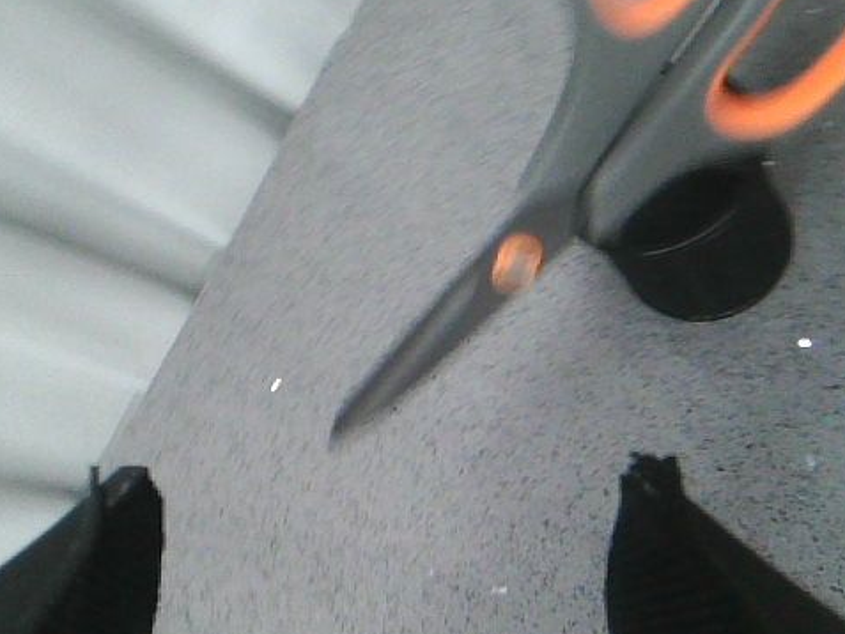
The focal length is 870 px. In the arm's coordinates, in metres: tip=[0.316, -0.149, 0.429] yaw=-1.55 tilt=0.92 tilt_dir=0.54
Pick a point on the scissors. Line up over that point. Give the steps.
Scissors: at (654, 121)
Where the gripper would land: (781, 629)
Offset right in the image ~ 0.028 m (as if seen from straight overhead; perspective puts the point's pixel left of the landing spot)
Offset up in the image ~ 0.088 m
Image right, in the arm's axes = (cos(yaw), sin(yaw)) = (cos(-1.55), sin(-1.55)) = (0.021, -1.000)
Image up, in the arm's axes = (-sin(yaw), cos(yaw)) = (1.000, 0.021)
Move = offset right * image right + offset up * image up = 0.028 * (0.021, -1.000) + 0.088 * (1.000, 0.021) = (0.089, -0.026) m
Goal = tip + move = (0.316, -0.149) + (0.089, -0.026) = (0.405, -0.175) m
Distance to move = sqrt(0.089**2 + (-0.026)**2) = 0.093 m
Lined up already (within 0.02 m)? 0.093 >= 0.02, so no
